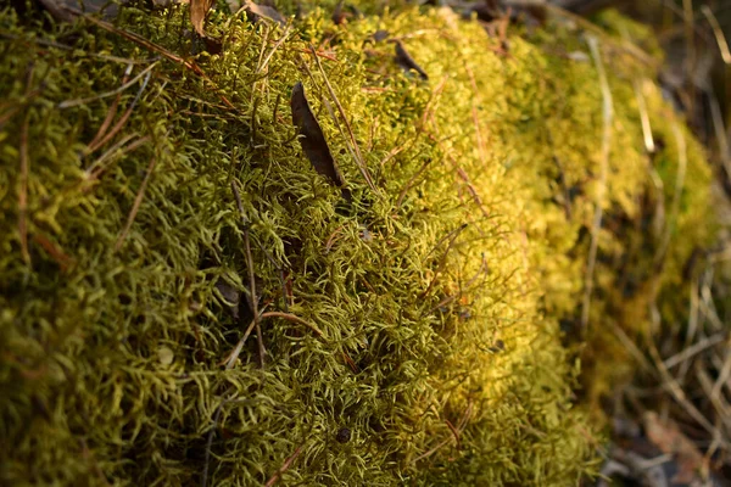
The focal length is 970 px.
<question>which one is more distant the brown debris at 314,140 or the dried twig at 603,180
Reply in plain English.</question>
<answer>The dried twig lies farther out.</answer>
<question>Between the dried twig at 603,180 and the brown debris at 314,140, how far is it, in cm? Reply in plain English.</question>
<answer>My estimate is 15 centimetres.</answer>
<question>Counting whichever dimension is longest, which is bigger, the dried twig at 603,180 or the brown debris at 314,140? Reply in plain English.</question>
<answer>my pick is the dried twig</answer>
